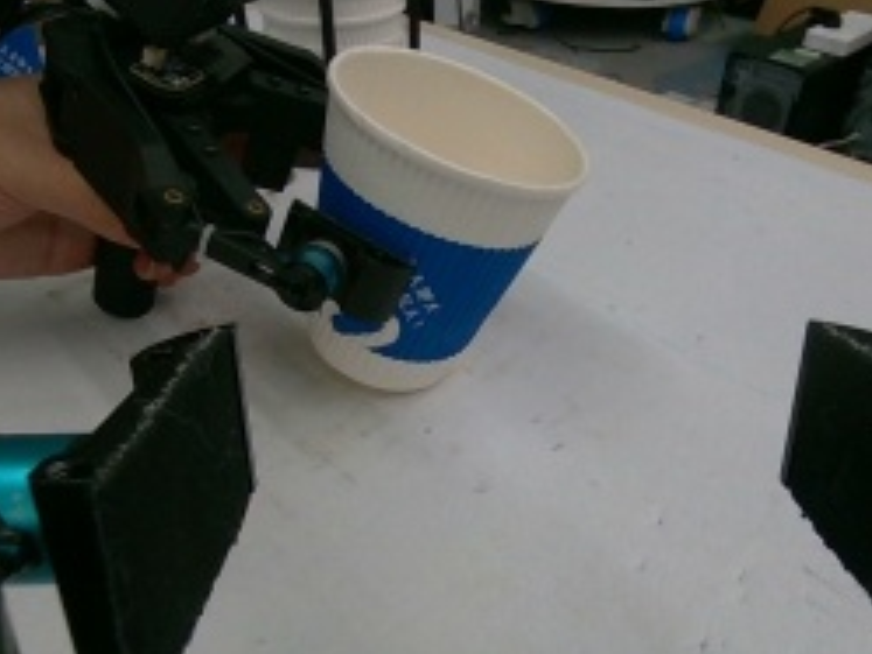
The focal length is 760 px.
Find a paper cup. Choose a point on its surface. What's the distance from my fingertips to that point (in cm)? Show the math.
Where the fingertips would meet: at (518, 456), depth ≈ 11.2 cm
Paper cup: at (439, 208), depth ≈ 21.1 cm
Forward = object depth - fingertip depth = 21.1 - 11.2 = 9.9 cm
Right of the fingertips ≈ -1.4 cm
Down from the fingertips ≈ -6.3 cm
Distance = √(forward² + right² + down²) = √(9.9² + (-1.4)² + (-6.3)²) = 11.8 cm
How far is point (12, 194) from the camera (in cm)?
23.1
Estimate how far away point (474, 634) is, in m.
0.203
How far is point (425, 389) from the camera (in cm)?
27.7
